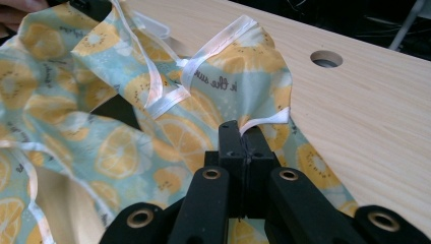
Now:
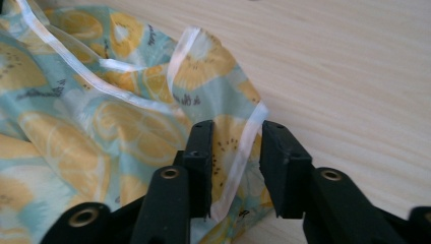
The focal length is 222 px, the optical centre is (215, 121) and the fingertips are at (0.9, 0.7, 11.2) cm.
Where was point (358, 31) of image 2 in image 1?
[418, 104]
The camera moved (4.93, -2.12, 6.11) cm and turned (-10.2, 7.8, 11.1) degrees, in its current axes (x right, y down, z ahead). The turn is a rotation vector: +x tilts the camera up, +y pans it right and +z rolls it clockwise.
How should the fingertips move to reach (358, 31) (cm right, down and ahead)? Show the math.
In image 1: (418, 104)
Lens distortion: small
Corrected for the turn = (418, 104) rotated by (10.2, -7.8, -11.1) degrees = (366, 33)
Disparity in x = 366 - 358 = 8 px, too small to triangulate
Estimated depth ≈ 23.6 cm
Right of the camera ≈ 15.4 cm
Down from the camera ≈ -9.8 cm
From the fingertips = (right, down, depth) - fingertips = (15.4, -9.8, 23.6) - (0.9, 0.7, 11.2) = (14.5, -10.5, 12.4) cm
If I closed now, would that point be between the fingertips? no
